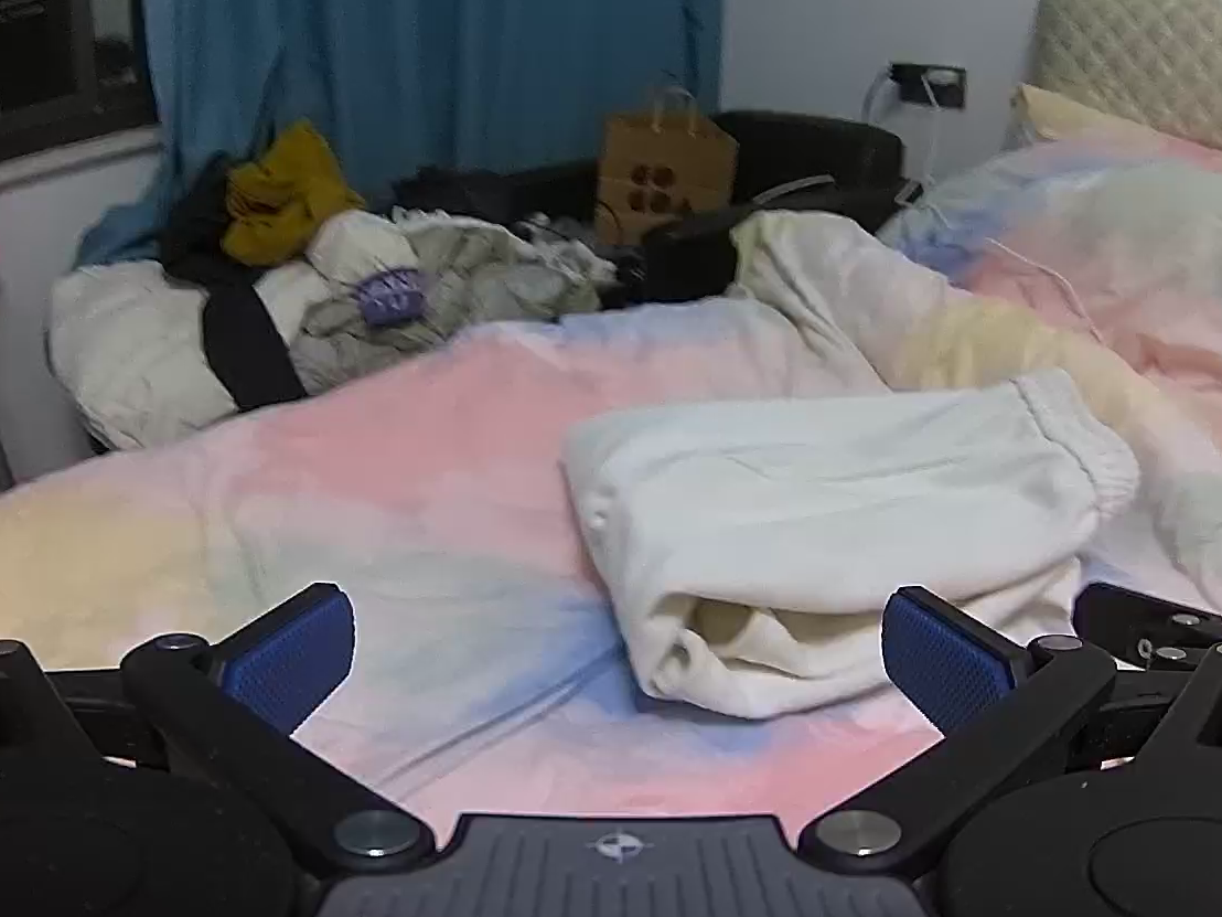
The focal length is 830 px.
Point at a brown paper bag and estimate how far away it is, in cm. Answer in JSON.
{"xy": [664, 157], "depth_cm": 180.6}
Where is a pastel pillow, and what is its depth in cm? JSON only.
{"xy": [1050, 117], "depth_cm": 125.1}
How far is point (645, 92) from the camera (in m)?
2.088
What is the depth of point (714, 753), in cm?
43.1
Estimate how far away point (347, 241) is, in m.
1.282
